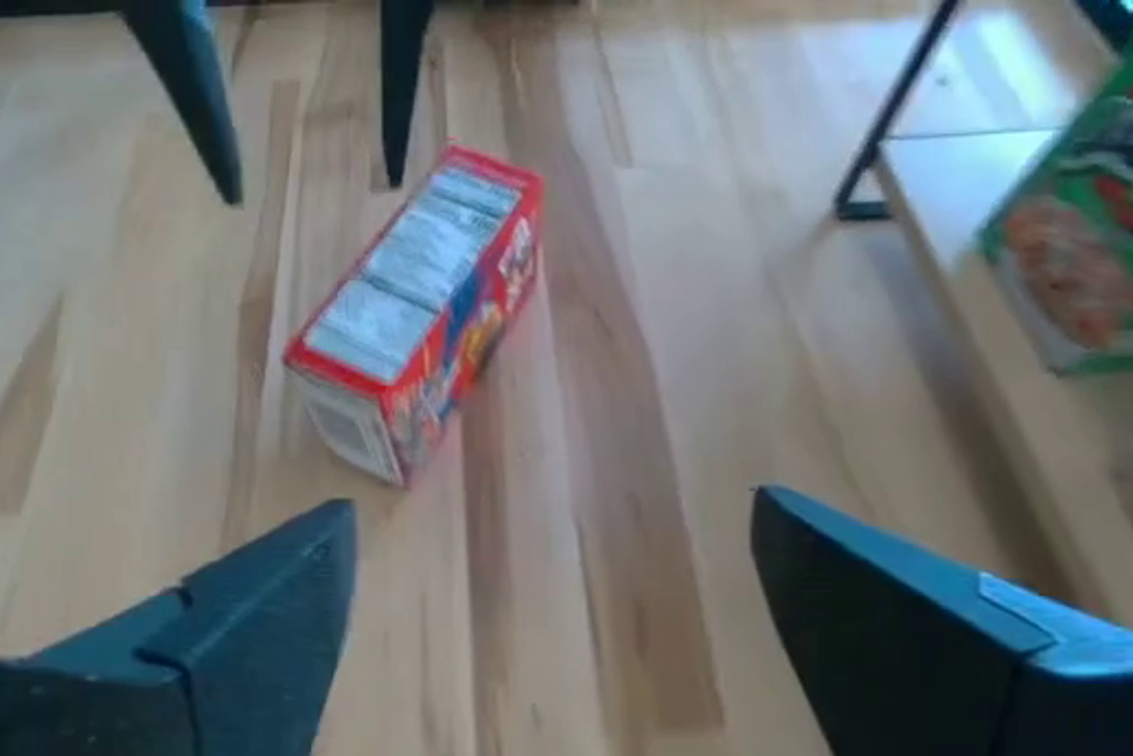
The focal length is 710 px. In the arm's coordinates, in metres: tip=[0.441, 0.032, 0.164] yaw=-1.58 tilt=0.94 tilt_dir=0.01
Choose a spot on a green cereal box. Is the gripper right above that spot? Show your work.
Green cereal box: pixel (1079, 237)
Going straight down, the gripper lands at: (533, 710)
Offset right in the image ≈ 0.193 m
Offset up in the image ≈ 0.139 m
Image right, in the arm's axes = (cos(yaw), sin(yaw)) = (cos(-1.58), sin(-1.58)) = (-0.009, -1.000)
Image up, in the arm's axes = (-sin(yaw), cos(yaw)) = (1.000, -0.009)
Move = offset right · image right + offset up · image up = 0.193 · (-0.009, -1.000) + 0.139 · (1.000, -0.009) = (0.137, -0.194) m
New position = tip + move = (0.441, 0.032) + (0.137, -0.194) = (0.578, -0.162) m
Length of the move = √(0.137² + (-0.194)²) = 0.237 m
Lined up (within 0.02 m)? 0.237 ≥ 0.02, so no
